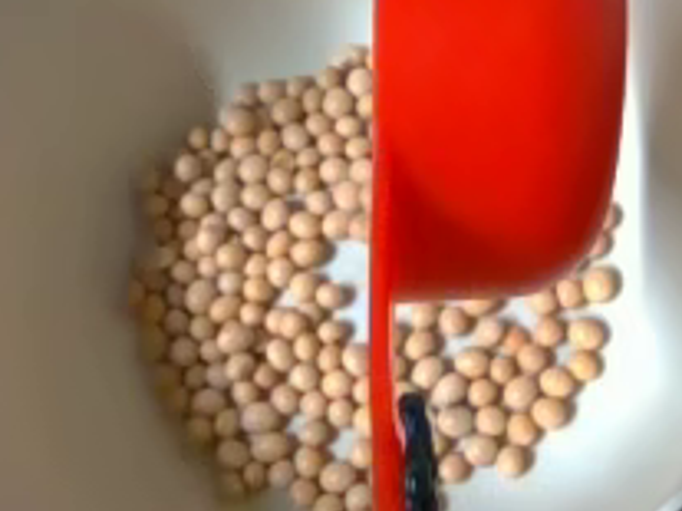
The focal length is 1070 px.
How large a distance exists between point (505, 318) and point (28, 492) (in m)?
0.105

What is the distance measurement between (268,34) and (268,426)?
9.4 centimetres

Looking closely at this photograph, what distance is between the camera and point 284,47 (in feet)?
0.860

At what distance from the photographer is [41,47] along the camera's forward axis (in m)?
0.231

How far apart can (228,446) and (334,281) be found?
0.143 feet

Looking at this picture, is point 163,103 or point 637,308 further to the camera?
point 163,103

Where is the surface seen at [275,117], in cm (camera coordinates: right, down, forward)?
(-1.6, -3.3, 26.1)

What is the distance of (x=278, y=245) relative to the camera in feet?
0.814

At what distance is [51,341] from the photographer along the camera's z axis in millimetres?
231

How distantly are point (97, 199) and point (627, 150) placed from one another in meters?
0.120

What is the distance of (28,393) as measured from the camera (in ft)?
0.715

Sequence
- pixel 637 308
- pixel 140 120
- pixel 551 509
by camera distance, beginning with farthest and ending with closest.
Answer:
1. pixel 140 120
2. pixel 637 308
3. pixel 551 509

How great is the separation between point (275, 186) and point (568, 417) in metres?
0.086

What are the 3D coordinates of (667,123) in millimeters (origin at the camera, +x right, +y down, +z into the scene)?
(67, -27, 217)

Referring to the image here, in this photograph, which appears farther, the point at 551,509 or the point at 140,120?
the point at 140,120

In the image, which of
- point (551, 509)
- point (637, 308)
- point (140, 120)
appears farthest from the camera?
point (140, 120)

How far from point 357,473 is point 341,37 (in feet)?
0.342

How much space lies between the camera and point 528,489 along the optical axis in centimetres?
21.7

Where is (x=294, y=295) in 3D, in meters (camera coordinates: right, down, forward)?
(-0.010, 0.009, 0.244)

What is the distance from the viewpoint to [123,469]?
0.225 metres

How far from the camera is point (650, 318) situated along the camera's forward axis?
0.728ft

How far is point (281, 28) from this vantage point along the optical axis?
0.853ft
